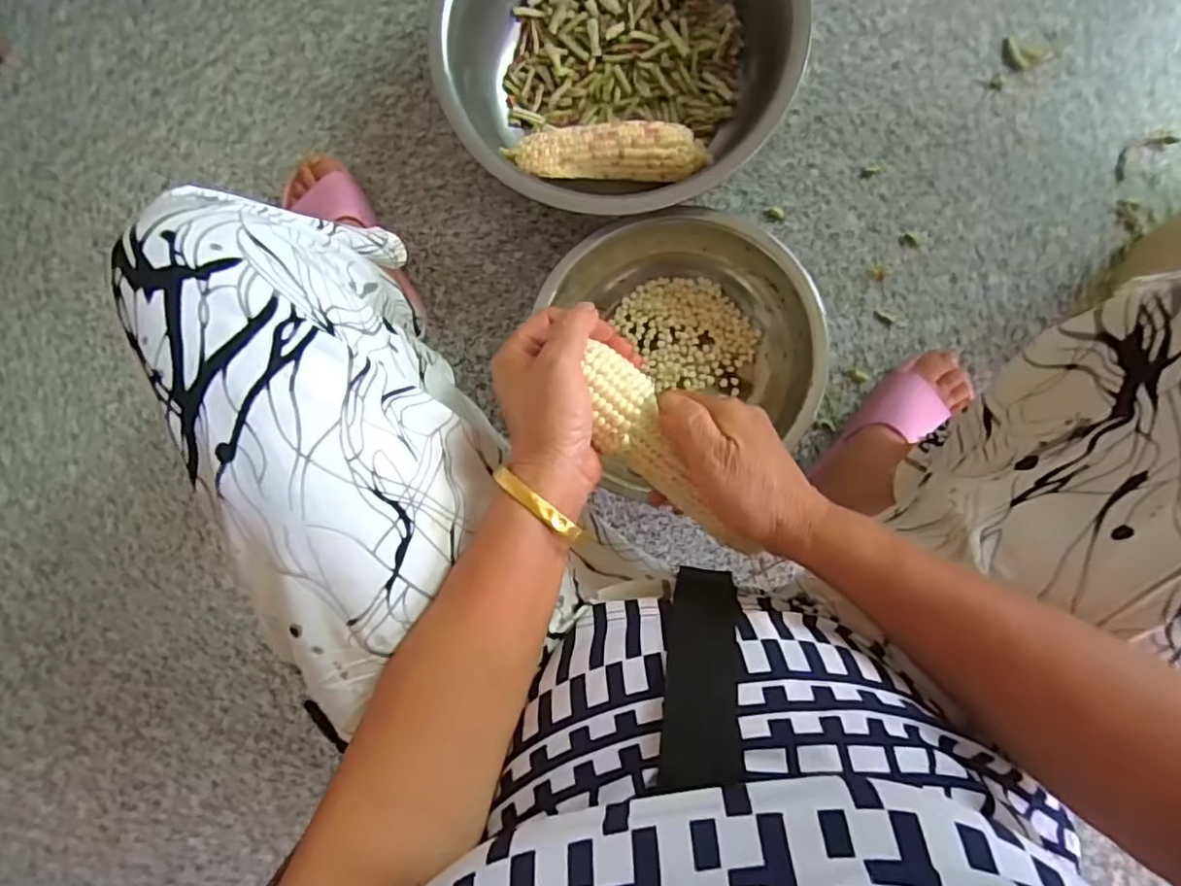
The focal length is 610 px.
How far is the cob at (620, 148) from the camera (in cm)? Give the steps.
Endpoints: (506, 152), (709, 151)
Physical size ≈ 20.9 cm
Apparent size = √((709 - 506)² + (152 - 151)²) = 203 px
Distance from the camera = focal length × physical size / apparent size = 610 × 20.9 / 203 = 62.8 cm
